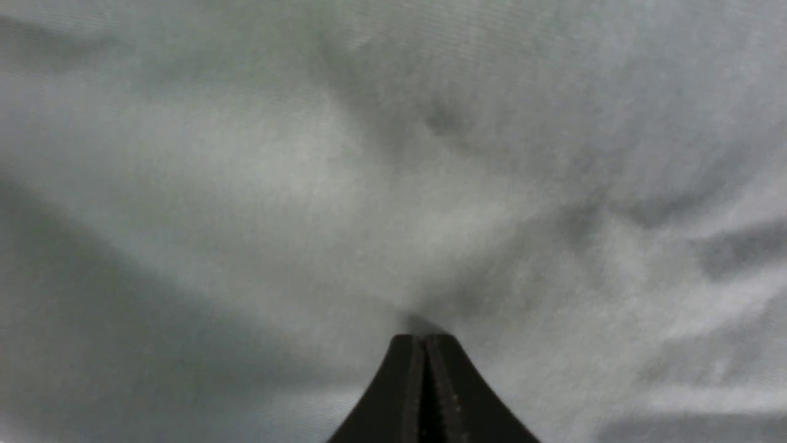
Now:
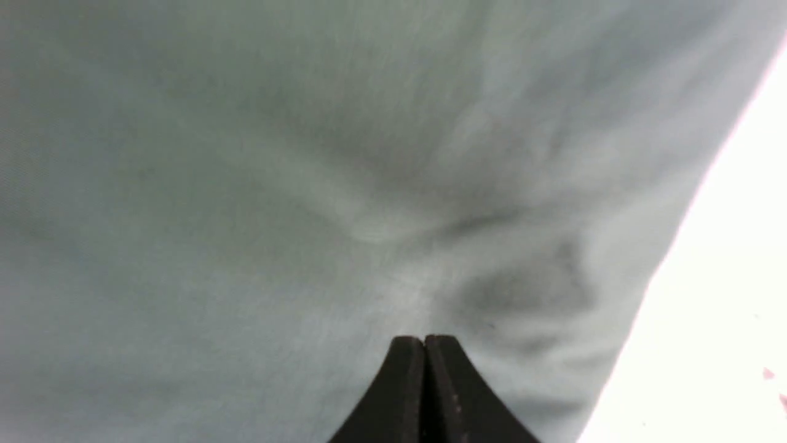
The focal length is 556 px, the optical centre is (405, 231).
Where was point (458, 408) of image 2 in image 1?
on the gripper
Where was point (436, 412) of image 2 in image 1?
on the gripper
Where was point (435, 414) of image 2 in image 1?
on the gripper
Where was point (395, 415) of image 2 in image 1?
on the gripper
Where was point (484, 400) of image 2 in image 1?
on the gripper
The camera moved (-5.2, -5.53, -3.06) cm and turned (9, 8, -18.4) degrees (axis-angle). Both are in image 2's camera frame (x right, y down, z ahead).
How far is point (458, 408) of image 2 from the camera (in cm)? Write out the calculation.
In image 1: it moves with the camera, so can't triangulate
Depth ≈ 8.5 cm
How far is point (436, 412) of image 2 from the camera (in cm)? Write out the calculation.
In image 1: it moves with the camera, so can't triangulate
Depth ≈ 9.0 cm
